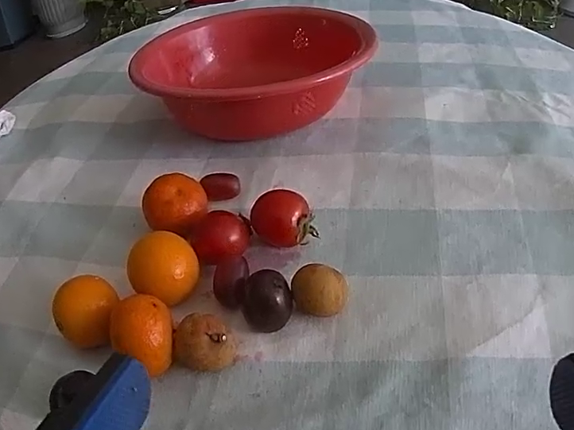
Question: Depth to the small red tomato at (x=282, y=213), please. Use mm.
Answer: ~264 mm

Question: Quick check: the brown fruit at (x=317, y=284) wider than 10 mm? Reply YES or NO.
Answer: YES

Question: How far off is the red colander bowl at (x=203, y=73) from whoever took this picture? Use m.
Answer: ~0.420 m

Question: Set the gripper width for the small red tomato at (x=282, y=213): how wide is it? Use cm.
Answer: ~3.4 cm

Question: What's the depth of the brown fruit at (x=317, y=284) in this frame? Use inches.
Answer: ~9.0 in

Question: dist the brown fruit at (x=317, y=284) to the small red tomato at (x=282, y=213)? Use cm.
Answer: ~5.3 cm

